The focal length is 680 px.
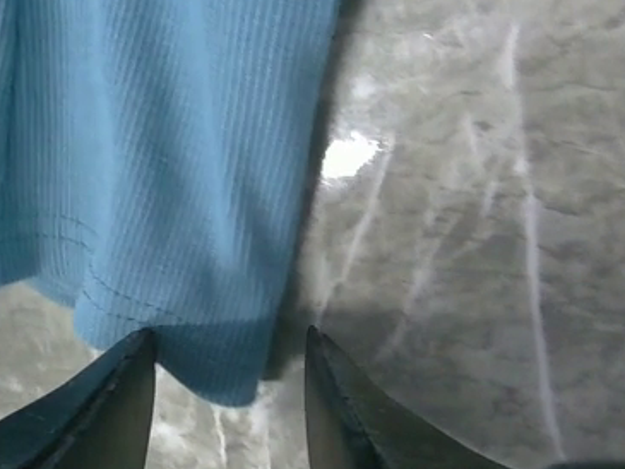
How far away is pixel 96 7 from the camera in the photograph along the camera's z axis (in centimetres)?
13.3

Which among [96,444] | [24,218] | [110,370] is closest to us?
[96,444]

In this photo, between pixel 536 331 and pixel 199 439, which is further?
pixel 199 439

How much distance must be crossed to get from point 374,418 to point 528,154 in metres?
0.052

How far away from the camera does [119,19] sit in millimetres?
130

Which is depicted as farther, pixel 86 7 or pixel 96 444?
pixel 86 7

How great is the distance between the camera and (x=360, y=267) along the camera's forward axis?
139 millimetres

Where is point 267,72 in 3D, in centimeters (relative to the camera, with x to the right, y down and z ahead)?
(-0.8, -2.9, 12.2)

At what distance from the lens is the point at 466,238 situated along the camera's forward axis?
0.415ft

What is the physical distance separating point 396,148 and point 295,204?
2.3cm

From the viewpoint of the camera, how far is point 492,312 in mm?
129

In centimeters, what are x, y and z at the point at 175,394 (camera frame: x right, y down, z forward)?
(-3.7, 4.3, 17.7)

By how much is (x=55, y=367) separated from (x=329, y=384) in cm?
11.9

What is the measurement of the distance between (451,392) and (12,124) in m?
0.115

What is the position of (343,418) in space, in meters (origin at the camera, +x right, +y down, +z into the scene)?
(0.004, 0.026, 0.095)

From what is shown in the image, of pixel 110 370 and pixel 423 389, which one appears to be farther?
pixel 423 389

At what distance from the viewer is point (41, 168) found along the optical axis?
0.156 m

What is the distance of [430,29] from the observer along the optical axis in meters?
0.117

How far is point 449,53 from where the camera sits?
0.382ft

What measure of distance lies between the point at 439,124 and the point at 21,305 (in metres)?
0.138

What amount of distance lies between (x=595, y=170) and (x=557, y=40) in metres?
0.022

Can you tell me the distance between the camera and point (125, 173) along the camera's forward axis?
0.139 m

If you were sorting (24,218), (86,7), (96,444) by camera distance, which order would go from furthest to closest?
(24,218), (86,7), (96,444)
